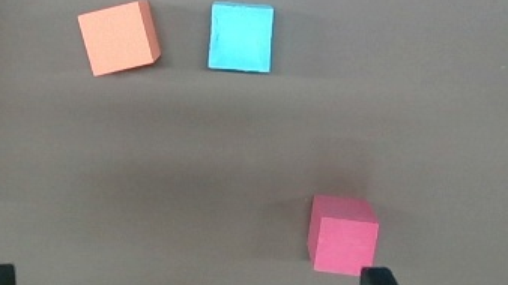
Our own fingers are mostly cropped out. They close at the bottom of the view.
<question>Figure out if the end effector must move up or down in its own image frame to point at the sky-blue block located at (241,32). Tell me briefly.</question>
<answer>Go up.</answer>
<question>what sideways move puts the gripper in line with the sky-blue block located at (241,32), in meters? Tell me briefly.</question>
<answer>0.023 m to the right, roughly.</answer>
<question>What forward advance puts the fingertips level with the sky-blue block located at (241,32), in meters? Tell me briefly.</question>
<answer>Roughly 0.388 m.</answer>
